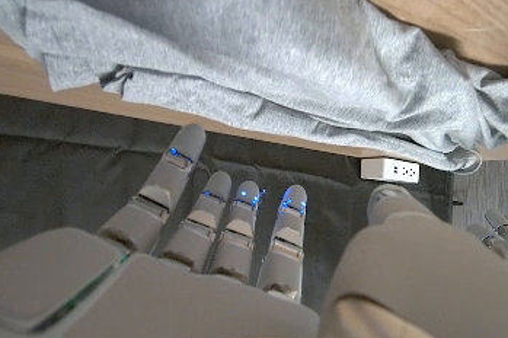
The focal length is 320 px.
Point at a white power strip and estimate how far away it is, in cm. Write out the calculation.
Pixel: (383, 168)
Edge pixels: (361, 166), (418, 173)
Apparent size = sqrt((418 - 361)^2 + (173 - 166)^2) = 57 px
Physical size: about 14.8 cm
Depth = focal length * physical size / apparent size = 320 * 14.8 / 57 = 83.1 cm
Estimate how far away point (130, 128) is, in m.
0.513
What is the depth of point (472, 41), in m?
0.206
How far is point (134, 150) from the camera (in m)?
0.517
